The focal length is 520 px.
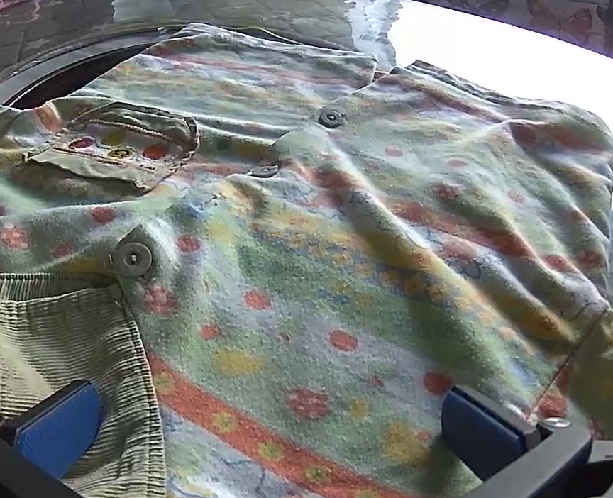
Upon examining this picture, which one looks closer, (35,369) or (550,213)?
(35,369)

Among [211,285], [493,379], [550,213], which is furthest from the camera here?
[550,213]

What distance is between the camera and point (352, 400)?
15.5 cm

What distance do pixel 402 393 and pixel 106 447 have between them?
0.090 m

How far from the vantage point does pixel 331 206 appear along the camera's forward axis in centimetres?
22.6

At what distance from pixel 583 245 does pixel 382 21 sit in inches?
12.62

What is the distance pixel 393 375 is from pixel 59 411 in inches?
3.98

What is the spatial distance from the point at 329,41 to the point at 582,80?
227 mm

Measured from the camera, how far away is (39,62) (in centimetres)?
35.7

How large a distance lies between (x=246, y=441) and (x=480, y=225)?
0.135 metres

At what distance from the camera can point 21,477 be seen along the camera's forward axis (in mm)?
65

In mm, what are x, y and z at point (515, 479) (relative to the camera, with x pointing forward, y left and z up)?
(71, -33, -35)

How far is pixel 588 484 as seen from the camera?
0.077 metres

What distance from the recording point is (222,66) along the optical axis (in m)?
0.349

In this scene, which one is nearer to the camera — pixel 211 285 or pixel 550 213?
pixel 211 285

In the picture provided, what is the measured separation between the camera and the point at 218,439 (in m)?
0.141

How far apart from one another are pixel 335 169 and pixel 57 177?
134 millimetres

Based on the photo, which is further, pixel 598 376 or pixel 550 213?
pixel 550 213

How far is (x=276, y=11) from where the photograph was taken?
1.476 feet

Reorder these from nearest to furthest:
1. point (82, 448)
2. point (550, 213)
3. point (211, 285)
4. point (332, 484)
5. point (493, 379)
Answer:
point (82, 448) < point (332, 484) < point (493, 379) < point (211, 285) < point (550, 213)

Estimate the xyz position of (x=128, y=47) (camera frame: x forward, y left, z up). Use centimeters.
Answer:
(37.9, 13.9, 16.1)

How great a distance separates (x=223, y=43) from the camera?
1.234ft

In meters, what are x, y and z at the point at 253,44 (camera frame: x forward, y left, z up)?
(0.375, 0.038, 0.155)
